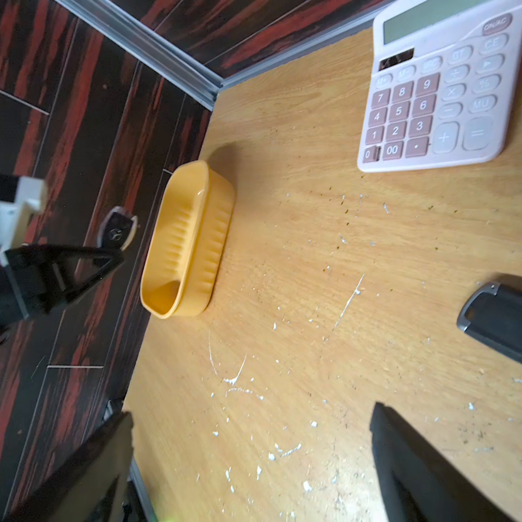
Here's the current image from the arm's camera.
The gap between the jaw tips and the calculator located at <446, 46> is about 0.319 m.
